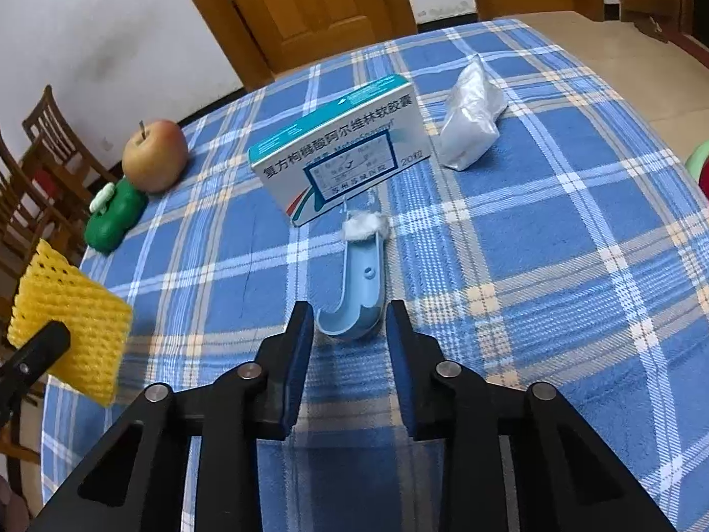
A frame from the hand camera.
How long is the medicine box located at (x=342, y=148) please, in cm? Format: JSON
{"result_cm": 8.8}
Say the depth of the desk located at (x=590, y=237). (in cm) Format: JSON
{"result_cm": 11.5}
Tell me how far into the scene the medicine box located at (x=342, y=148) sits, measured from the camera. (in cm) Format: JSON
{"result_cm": 15.3}
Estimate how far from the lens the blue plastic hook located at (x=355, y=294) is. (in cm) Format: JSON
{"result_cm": 13.1}
